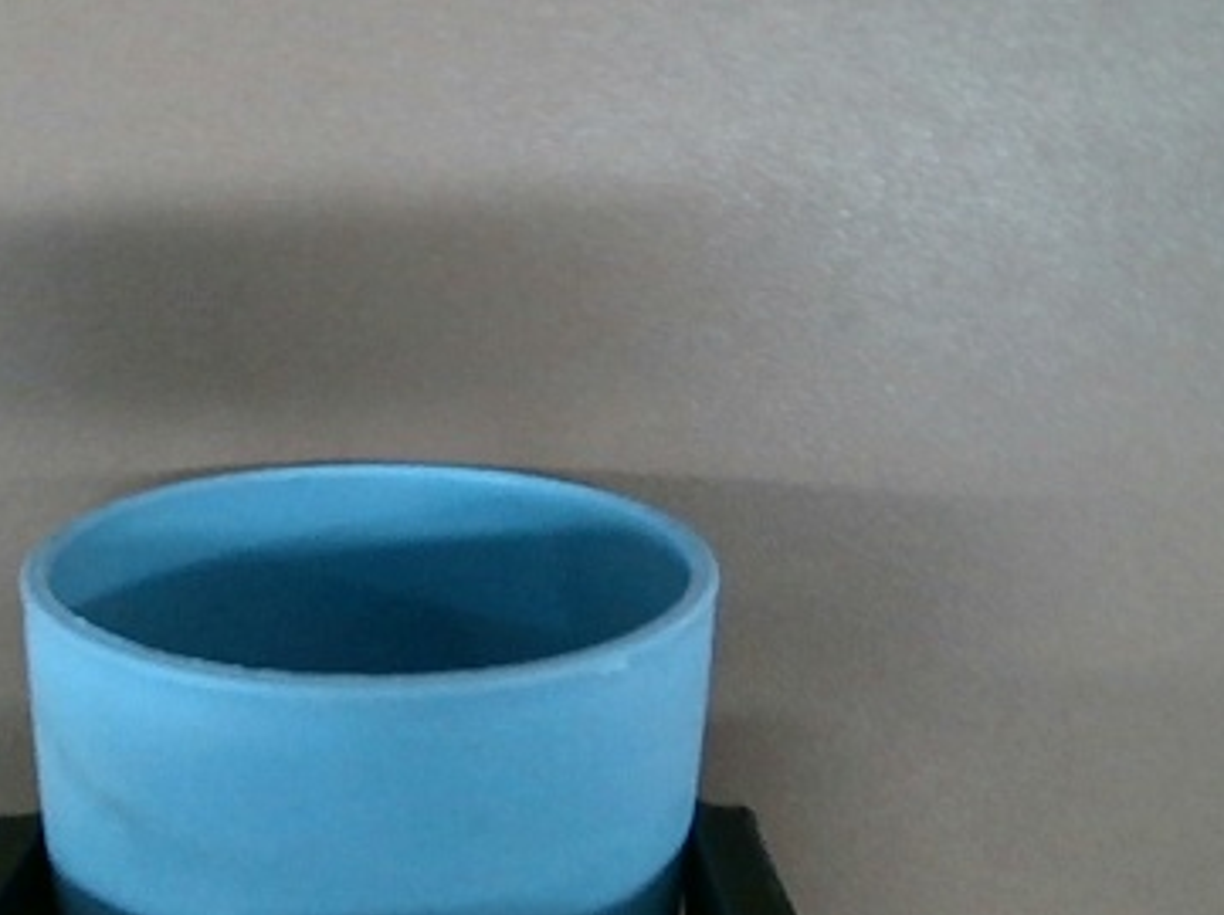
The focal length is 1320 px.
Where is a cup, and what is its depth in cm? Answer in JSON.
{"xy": [371, 713], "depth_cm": 12.2}
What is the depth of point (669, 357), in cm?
17.8
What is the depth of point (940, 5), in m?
0.17
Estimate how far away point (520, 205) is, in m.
0.18
